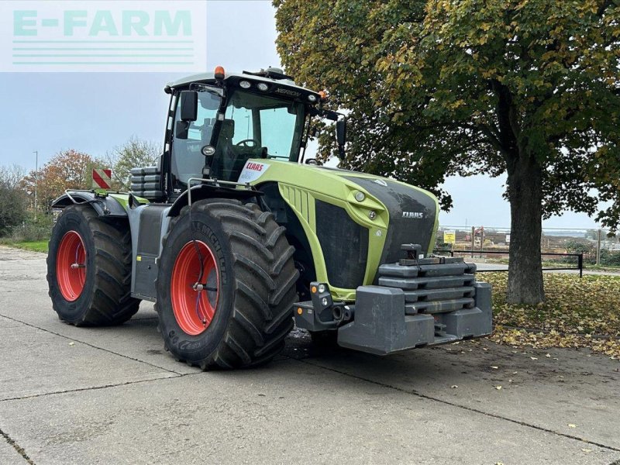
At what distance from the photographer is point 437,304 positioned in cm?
543

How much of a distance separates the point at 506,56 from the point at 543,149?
1483 millimetres

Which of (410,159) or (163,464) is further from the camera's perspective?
(410,159)

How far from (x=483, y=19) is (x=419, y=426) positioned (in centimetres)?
534

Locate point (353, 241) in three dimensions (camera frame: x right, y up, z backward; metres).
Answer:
(0.40, -0.08, -5.56)

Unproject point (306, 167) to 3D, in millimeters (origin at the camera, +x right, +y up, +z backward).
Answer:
(-35, 652, -6066)

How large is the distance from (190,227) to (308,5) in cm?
622

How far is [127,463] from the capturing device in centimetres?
354

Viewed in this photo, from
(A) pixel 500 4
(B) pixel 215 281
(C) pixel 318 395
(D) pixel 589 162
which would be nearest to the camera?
(C) pixel 318 395

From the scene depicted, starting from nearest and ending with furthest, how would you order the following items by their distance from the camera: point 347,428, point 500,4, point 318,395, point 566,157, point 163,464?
point 163,464
point 347,428
point 318,395
point 500,4
point 566,157

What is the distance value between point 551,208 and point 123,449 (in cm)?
1126

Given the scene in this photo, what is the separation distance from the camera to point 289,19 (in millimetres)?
11914

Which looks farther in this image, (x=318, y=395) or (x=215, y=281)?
(x=215, y=281)

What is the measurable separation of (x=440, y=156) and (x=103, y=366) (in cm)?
720

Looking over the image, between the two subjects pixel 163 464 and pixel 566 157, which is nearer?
pixel 163 464

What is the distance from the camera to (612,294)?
13.1m

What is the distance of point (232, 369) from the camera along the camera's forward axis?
221 inches

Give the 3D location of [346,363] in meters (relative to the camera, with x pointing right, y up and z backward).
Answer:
(0.37, -1.34, -6.23)

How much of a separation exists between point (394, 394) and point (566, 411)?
53.8 inches

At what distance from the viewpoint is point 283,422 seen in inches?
169

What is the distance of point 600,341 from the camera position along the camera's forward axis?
319 inches

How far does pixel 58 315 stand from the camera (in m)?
8.35

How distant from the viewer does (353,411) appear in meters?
4.63
